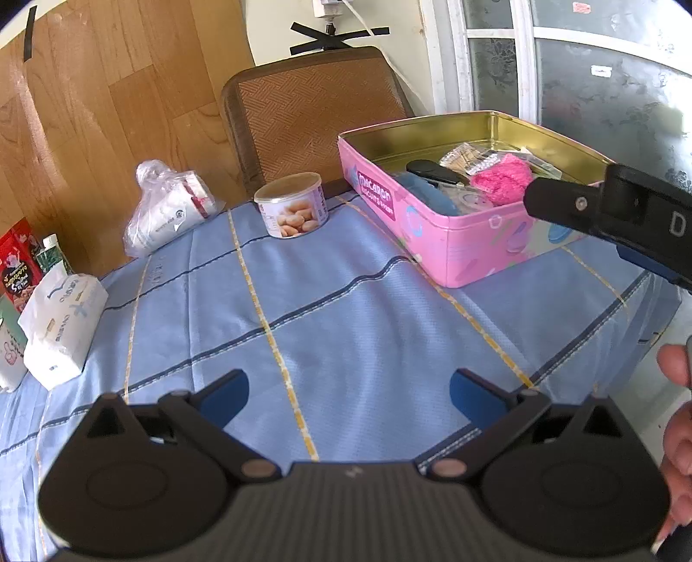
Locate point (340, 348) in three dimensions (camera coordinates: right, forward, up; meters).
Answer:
(-0.010, 0.240, -0.040)

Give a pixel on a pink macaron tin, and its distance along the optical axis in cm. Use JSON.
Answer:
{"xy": [459, 251], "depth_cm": 24.2}

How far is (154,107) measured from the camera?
0.41 m

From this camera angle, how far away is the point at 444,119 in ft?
1.54

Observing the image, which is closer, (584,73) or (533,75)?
(584,73)

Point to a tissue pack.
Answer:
(61, 327)

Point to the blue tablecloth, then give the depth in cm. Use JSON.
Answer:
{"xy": [346, 320], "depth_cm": 25.9}

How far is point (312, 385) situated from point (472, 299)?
144mm

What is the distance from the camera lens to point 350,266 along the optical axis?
0.31m

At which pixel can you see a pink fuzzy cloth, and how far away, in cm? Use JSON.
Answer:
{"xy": [504, 177], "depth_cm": 31.1}

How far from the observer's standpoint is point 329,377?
223 mm

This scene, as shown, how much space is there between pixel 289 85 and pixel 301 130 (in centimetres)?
9.3

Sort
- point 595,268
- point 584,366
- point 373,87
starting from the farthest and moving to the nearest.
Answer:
point 373,87 → point 595,268 → point 584,366

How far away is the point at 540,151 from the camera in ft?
1.36

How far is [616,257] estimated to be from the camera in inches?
10.32

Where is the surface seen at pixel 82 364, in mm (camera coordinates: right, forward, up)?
(-312, 265, -81)

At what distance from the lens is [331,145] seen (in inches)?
22.07

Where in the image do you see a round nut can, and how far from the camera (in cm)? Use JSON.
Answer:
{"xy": [292, 210], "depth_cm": 35.4}

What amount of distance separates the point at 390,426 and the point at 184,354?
0.637 ft

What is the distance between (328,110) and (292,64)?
0.385ft

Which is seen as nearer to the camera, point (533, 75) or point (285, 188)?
point (285, 188)

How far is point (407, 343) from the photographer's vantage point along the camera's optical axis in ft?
0.76
